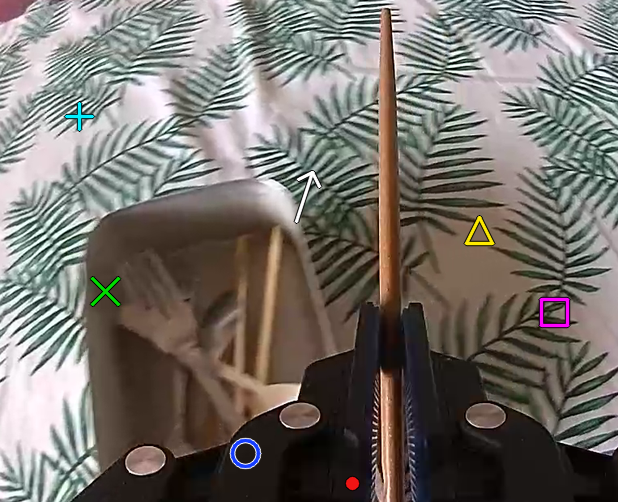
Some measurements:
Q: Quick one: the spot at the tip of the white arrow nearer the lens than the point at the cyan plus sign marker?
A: yes
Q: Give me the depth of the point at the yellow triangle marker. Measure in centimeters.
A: From the viewpoint of this photo, the point at the yellow triangle marker is 30.8 centimetres away.
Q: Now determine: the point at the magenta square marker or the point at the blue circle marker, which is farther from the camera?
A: Measured from the camera, the farther of the point at the magenta square marker and the point at the blue circle marker is the point at the magenta square marker.
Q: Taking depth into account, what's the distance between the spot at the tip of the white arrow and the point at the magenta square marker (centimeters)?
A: The point at the magenta square marker lies at a distance from the spot at the tip of the white arrow of about 18.6 centimetres.
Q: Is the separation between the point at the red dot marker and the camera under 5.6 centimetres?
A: no
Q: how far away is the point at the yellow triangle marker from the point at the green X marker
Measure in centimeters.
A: Measured in 3D, the distance from the point at the green X marker to the point at the yellow triangle marker is 23.2 centimetres.
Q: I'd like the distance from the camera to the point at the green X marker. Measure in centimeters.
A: The z-distance from the camera to the point at the green X marker is 26.7 centimetres.
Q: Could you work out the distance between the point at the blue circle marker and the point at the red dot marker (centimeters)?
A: The distance of the point at the blue circle marker from the point at the red dot marker is about 1.8 centimetres.
